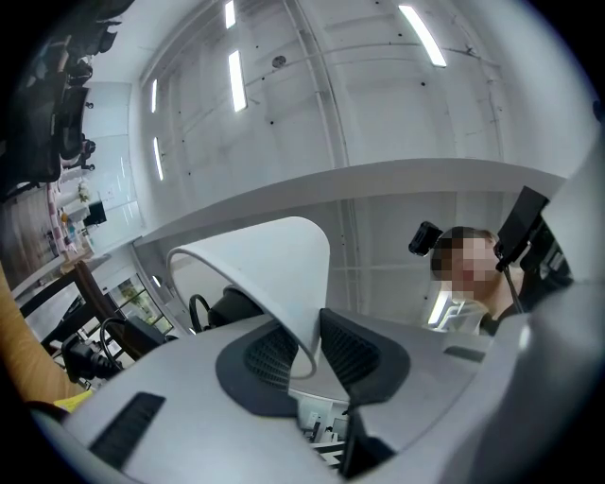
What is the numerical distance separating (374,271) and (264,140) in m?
3.18

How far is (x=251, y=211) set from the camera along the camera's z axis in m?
1.23

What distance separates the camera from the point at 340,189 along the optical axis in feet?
3.04

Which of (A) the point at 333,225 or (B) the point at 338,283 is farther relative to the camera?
(B) the point at 338,283

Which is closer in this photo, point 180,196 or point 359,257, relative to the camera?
point 359,257

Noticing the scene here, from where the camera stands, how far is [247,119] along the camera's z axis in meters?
2.23

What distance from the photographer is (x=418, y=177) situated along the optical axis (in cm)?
71.9

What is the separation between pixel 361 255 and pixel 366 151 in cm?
164.2

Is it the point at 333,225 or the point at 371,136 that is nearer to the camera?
the point at 371,136

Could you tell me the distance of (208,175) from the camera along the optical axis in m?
3.02

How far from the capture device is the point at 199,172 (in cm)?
307.6

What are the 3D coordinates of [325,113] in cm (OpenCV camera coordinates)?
(31.8, -189.1, 169.4)

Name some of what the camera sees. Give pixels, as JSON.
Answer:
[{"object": "white shade", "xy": [269, 260]}]

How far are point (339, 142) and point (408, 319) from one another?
3748 mm

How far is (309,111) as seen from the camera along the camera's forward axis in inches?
73.23

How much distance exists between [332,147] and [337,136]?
0.599ft

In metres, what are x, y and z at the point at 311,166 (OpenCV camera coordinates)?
(0.122, -1.245, 2.229)

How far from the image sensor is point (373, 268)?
2370 millimetres
